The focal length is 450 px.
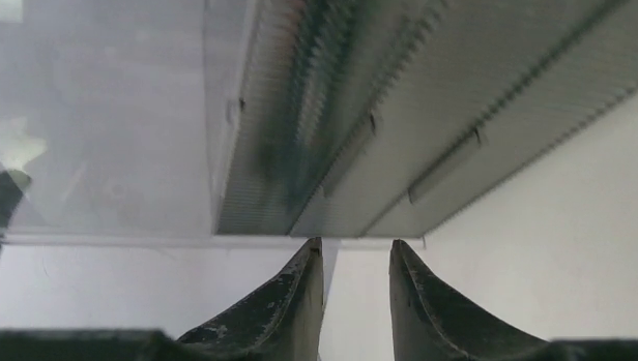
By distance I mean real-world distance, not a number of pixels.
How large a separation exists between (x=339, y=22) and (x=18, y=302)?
2.005ft

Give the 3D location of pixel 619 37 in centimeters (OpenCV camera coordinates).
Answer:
(10.2, -4.9, 14.3)

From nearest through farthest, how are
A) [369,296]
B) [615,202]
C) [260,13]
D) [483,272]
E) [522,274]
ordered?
[260,13] → [615,202] → [522,274] → [483,272] → [369,296]

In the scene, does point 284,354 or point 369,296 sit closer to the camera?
point 284,354

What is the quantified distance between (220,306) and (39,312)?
0.22 m

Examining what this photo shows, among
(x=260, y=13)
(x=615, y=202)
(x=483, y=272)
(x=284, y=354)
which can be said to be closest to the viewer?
(x=284, y=354)

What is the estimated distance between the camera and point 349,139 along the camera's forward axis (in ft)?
0.63

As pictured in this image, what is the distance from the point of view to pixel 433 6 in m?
0.13

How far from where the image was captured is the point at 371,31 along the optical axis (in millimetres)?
140

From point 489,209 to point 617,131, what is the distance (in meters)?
0.10

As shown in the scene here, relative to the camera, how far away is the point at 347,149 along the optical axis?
19.9cm

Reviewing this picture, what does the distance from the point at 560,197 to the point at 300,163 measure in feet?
0.43

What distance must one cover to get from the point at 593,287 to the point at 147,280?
0.53m

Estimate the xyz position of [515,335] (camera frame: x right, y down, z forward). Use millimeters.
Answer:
(32, 26, 70)

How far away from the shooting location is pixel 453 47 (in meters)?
0.14

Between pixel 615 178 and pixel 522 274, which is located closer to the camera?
pixel 615 178

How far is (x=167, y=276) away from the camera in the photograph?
0.59 meters

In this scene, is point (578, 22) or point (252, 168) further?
point (252, 168)

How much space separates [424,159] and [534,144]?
0.180ft

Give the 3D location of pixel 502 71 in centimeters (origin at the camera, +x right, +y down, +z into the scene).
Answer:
(6.6, -3.9, 15.6)

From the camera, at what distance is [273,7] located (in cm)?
13.2

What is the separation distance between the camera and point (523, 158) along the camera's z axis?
0.22 m

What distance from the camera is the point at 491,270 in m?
0.26
